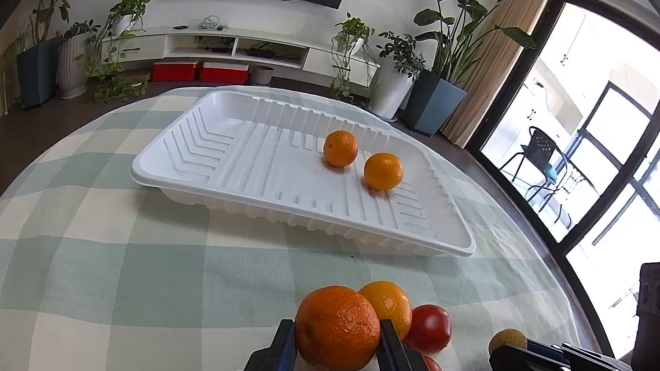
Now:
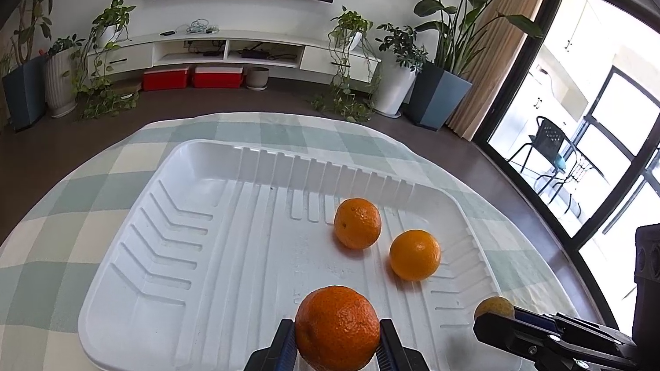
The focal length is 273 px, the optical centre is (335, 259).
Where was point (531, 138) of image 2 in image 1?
[523, 147]
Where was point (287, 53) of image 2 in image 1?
[292, 54]
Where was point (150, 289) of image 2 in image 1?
[183, 168]
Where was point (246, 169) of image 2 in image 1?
[260, 113]
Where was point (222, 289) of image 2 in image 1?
[238, 172]
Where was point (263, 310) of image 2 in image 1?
[267, 186]
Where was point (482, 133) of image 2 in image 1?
[475, 141]
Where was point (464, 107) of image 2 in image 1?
[459, 114]
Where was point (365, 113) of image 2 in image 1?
hidden
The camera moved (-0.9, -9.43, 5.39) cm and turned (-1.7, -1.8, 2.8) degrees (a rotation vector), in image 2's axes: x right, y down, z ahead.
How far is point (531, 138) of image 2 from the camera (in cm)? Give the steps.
In image 1: (523, 147)
Lens distortion: too large to triangulate
Estimated depth ≈ 193.8 cm
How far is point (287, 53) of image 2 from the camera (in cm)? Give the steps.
In image 1: (292, 54)
Lens distortion: too large to triangulate
Estimated depth ≈ 150.5 cm
